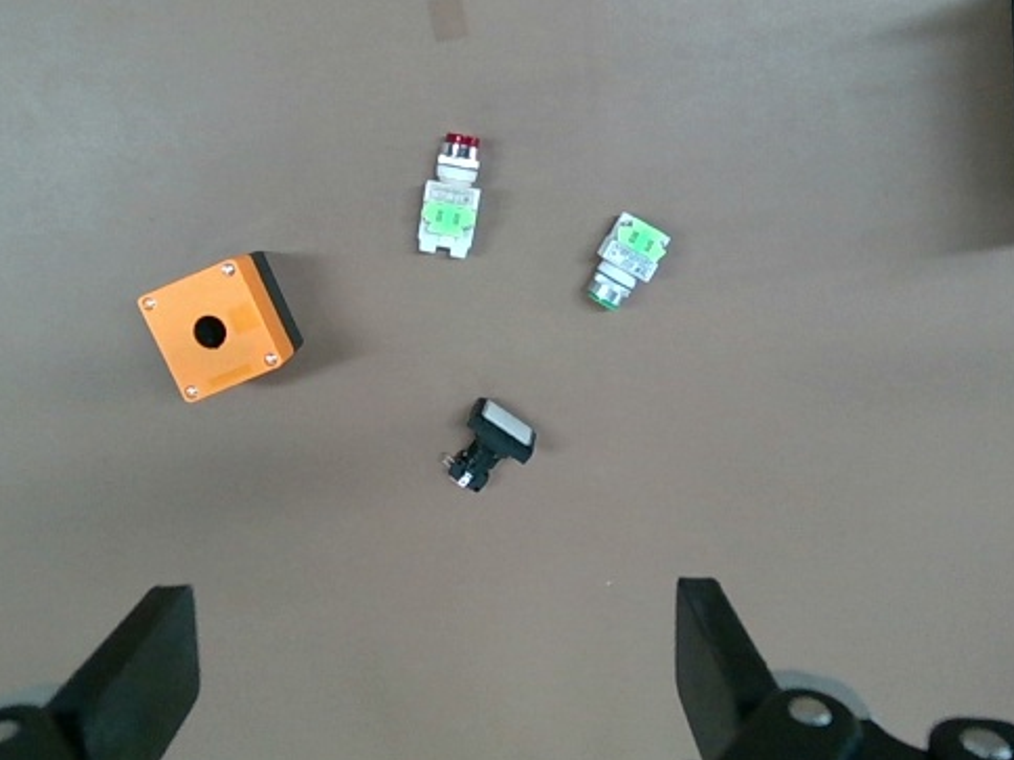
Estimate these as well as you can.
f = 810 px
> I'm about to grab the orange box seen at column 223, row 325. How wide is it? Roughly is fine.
9 centimeters
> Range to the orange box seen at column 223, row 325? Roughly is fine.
54 centimeters
